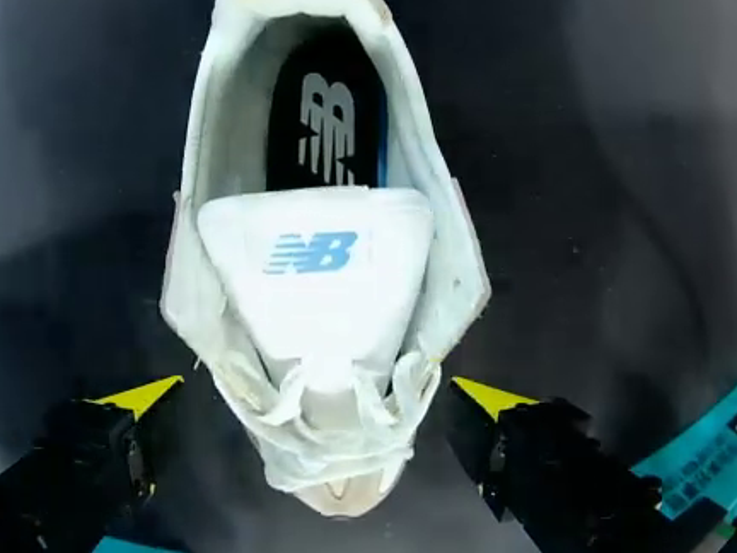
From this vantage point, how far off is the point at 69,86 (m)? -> 0.166 m
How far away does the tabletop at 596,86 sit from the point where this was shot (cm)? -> 19.4 cm
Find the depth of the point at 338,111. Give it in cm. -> 14.6 cm
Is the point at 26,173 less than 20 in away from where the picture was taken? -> yes
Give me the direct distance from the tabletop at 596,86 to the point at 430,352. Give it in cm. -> 22.7 cm
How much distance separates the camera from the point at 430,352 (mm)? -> 117 mm
